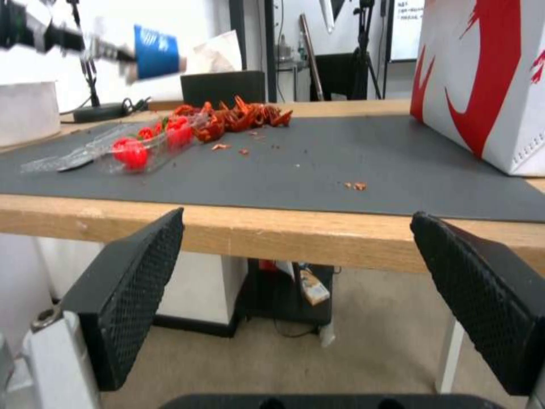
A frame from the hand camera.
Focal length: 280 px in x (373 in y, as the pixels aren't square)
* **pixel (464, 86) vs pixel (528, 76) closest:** pixel (528, 76)
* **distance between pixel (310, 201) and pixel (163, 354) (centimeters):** 112
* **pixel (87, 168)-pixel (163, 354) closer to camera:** pixel (87, 168)
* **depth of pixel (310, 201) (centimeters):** 26
